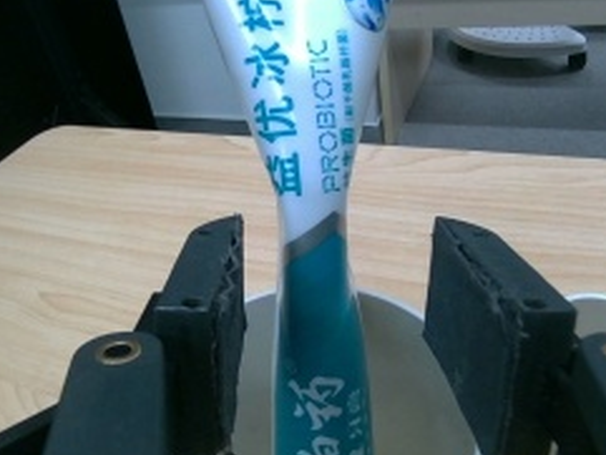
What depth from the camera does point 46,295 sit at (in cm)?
30.9

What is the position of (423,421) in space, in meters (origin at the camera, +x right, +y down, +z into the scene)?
(0.032, 0.051, 0.144)

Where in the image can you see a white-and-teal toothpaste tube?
(313, 177)

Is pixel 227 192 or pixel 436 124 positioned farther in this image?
pixel 436 124

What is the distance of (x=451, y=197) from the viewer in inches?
12.74

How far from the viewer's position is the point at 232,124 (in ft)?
5.057

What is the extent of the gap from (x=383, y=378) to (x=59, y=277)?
238 mm

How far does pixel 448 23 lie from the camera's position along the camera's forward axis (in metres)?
1.219

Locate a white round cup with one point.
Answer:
[438,428]

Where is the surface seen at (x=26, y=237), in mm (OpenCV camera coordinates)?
(-183, 7, 357)

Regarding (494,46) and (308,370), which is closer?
(308,370)

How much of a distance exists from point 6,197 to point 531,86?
1.528 m

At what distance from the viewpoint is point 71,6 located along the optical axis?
1.189 m

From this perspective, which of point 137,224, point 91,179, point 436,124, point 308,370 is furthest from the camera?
point 436,124

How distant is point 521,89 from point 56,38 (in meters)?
1.244

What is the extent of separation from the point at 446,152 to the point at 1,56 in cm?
124.0

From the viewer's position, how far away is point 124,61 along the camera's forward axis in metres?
1.268

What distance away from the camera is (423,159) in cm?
35.9

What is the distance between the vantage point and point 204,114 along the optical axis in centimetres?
156.5
